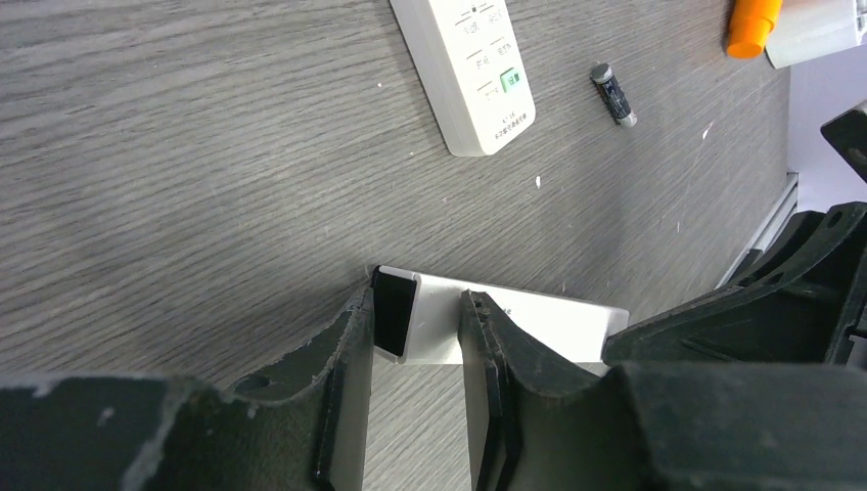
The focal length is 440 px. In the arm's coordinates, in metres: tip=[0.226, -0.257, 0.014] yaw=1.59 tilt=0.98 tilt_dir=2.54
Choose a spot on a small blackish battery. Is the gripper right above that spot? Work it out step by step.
Small blackish battery: pixel (603, 74)
Spot straight below the gripper: (424, 301)
Error right in the picture ≈ 0.130 m
Error up in the picture ≈ 0.098 m
Picture right, in the arm's axes = (cos(yaw), sin(yaw)) = (cos(1.59), sin(1.59)) = (-0.019, 1.000)
Picture up, in the arm's axes = (-sin(yaw), cos(yaw)) = (-1.000, -0.019)
Move = error right × picture right + error up × picture up = 0.130 × (-0.019, 1.000) + 0.098 × (-1.000, -0.019) = (-0.100, 0.128) m
Target = tip + move = (0.226, -0.257) + (-0.100, 0.128) = (0.126, -0.129) m
Distance to move = √((-0.100)² + 0.128²) = 0.162 m
Lined up (within 0.02 m)? 0.162 ≥ 0.02, so no
